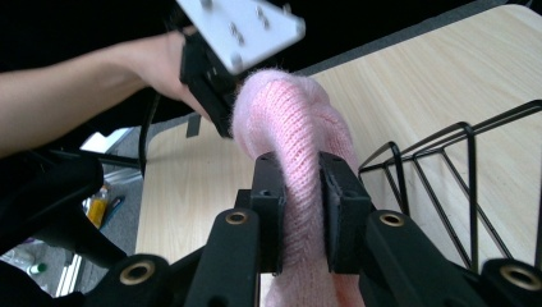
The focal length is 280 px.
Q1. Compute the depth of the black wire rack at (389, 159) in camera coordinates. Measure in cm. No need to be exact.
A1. 32

